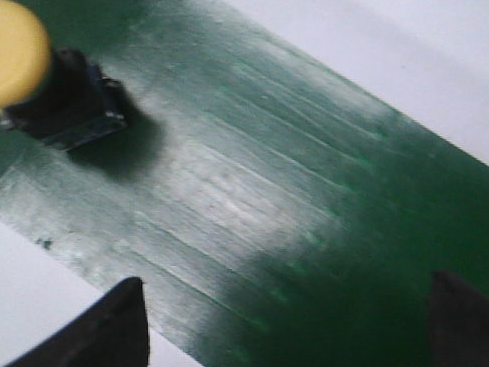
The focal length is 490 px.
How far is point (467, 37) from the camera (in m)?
0.313
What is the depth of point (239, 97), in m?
0.234
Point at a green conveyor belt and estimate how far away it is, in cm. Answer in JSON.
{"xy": [285, 213], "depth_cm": 22.5}
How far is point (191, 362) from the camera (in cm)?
28.5
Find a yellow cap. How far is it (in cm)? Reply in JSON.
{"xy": [10, 48], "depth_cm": 14.7}
